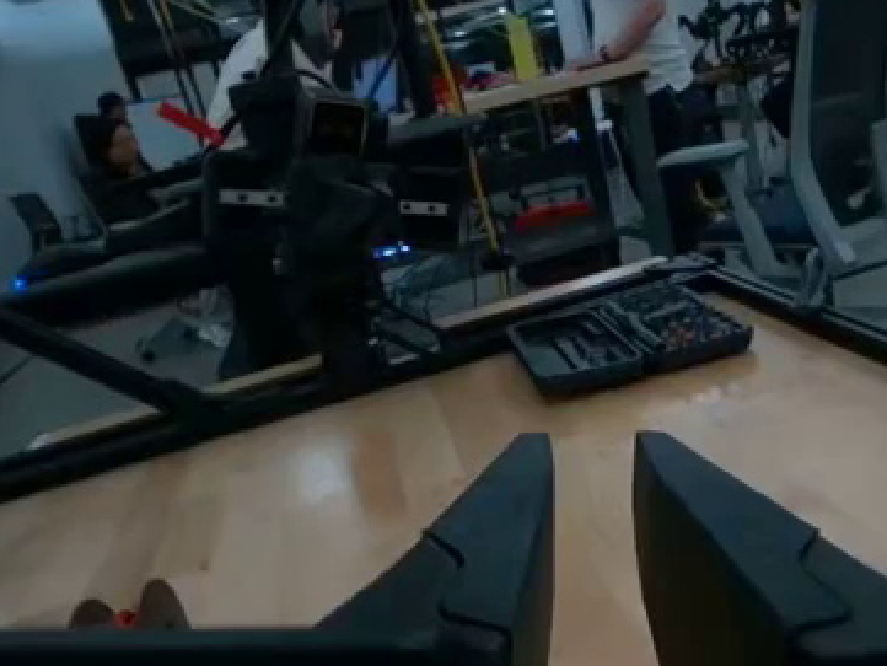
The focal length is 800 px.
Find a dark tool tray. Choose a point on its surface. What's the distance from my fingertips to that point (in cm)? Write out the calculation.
Where the fingertips would meet: pixel (594, 464), depth ~ 10.9 cm
Dark tool tray: pixel (647, 333), depth ~ 66.8 cm
Forward = object depth - fingertip depth = 66.8 - 10.9 = 55.9 cm
Right of the fingertips ~ 9.8 cm
Down from the fingertips ~ -1.5 cm
Distance = sqrt(forward**2 + right**2 + down**2) = sqrt(55.9**2 + 9.8**2 + (-1.5)**2) = 56.8 cm
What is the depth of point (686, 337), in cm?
64.3
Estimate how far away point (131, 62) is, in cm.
484.6
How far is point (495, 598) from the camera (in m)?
0.062
